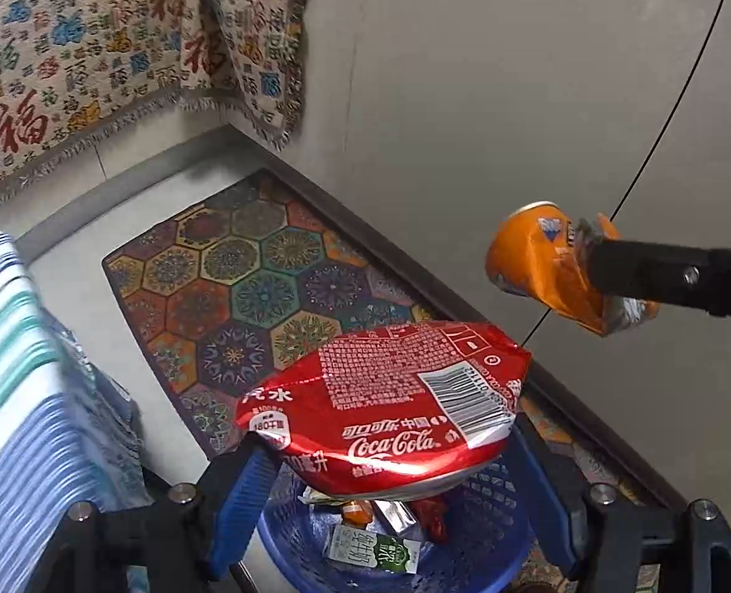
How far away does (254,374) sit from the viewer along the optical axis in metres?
0.59

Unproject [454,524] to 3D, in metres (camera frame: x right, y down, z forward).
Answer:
(0.109, 0.287, 0.408)

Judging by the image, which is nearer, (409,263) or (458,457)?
(458,457)

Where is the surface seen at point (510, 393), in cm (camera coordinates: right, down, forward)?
(4.1, 2.8, 10.1)

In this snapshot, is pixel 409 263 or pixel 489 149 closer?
pixel 489 149

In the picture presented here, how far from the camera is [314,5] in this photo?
18.21 inches

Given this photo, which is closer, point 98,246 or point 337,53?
point 337,53

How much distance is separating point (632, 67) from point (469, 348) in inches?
12.81

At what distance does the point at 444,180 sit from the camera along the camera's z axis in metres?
0.49

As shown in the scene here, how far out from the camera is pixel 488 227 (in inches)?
18.65

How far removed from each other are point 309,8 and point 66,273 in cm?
74.3

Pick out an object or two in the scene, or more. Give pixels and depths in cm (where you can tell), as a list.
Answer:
- crushed red Coca-Cola can (386, 406): 9.7 cm
- small white-and-green carton (374, 555): 39.0 cm
- patterned fringed cloth (25, 45)
- hexagon-patterned multicoloured rug (249, 282): 70.6 cm

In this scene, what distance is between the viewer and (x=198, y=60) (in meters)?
0.62

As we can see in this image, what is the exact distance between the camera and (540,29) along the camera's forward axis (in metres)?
0.28

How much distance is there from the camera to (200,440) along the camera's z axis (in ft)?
1.68

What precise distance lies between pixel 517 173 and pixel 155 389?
62.1cm

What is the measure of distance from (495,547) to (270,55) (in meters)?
0.76

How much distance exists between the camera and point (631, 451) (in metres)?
0.45
